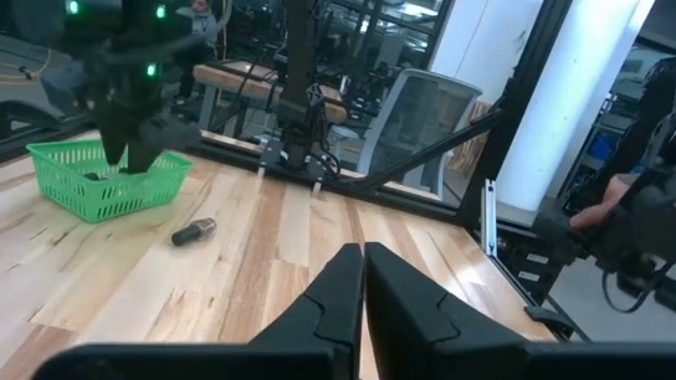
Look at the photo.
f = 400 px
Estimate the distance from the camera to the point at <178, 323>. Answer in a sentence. The range from the camera to the point at <178, 323> is 34.1 centimetres.
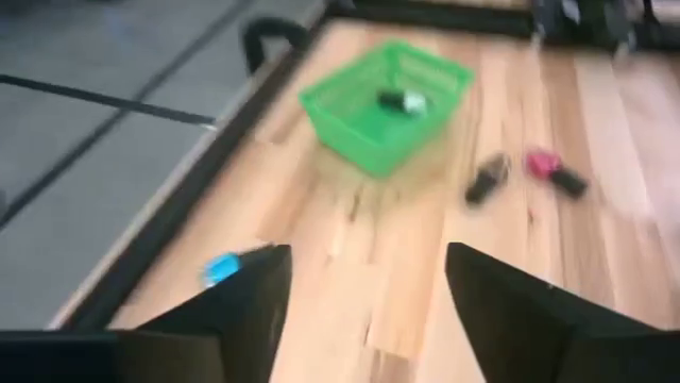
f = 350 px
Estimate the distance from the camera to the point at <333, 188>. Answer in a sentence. The range from the camera to the point at <333, 188> is 33.7 centimetres.
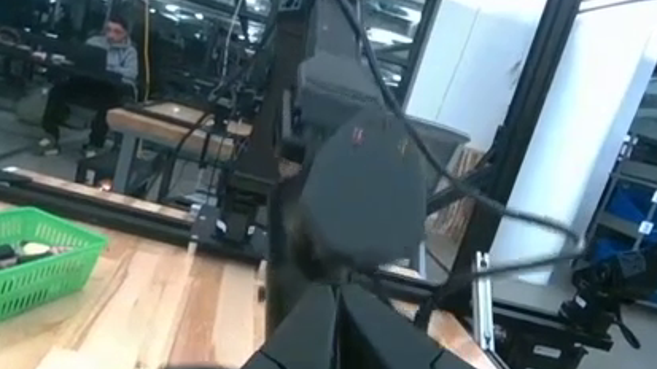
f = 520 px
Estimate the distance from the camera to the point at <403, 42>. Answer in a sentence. The range from the camera to the point at <403, 42> is 410.1 centimetres.
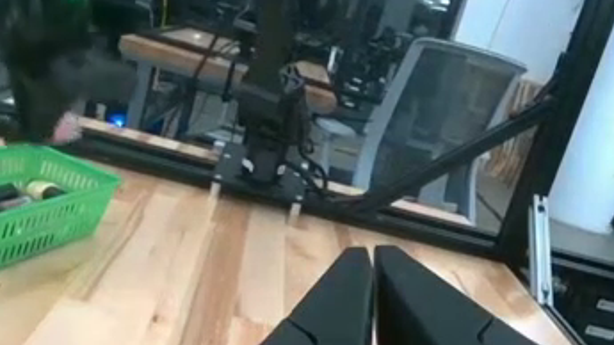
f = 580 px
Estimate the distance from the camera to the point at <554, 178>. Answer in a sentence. The range from the camera to the point at <554, 178> is 76.9 centimetres.
